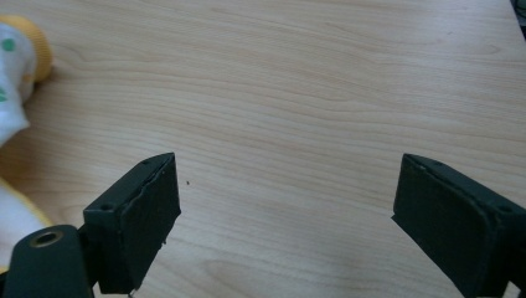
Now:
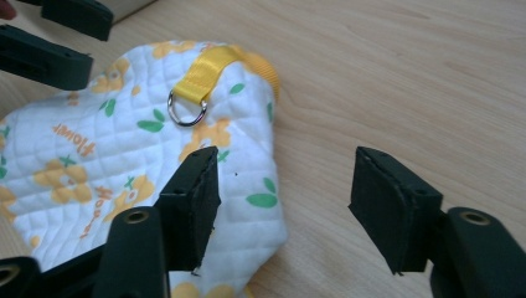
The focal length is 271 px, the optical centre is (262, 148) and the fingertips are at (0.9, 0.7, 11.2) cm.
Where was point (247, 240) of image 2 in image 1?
out of view
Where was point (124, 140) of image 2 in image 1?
out of view
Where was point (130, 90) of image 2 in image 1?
out of view
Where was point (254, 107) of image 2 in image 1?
out of view
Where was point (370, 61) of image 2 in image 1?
[153, 18]
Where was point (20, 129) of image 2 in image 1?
out of view
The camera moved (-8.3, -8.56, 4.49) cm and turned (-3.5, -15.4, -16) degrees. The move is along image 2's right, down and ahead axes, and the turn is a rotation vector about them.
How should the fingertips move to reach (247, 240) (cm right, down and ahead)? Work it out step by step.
Match in image 1: out of view, so can't triangulate
Depth by eye ~ 10.9 cm
Right of the camera = (x - centre x) * depth / focal length = (247 - 262) * 10.9 / 271 = -0.6 cm
Down from the camera = (y - centre y) * depth / focal length = (240 - 148) * 10.9 / 271 = 3.7 cm
From the fingertips = (right, down, depth) - fingertips = (-0.6, 3.7, 10.9) - (0.9, 0.7, 11.2) = (-1.5, 3.0, -0.3) cm
If I closed now, would that point be between the fingertips? no
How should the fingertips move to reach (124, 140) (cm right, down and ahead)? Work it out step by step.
Match in image 1: out of view, so can't triangulate
Depth by eye ~ 14.3 cm
Right of the camera = (x - centre x) * depth / focal length = (124 - 262) * 14.3 / 271 = -7.3 cm
Down from the camera = (y - centre y) * depth / focal length = (140 - 148) * 14.3 / 271 = -0.4 cm
From the fingertips = (right, down, depth) - fingertips = (-7.3, -0.4, 14.3) - (0.9, 0.7, 11.2) = (-8.2, -1.1, 3.1) cm
If I closed now, would that point be between the fingertips? no
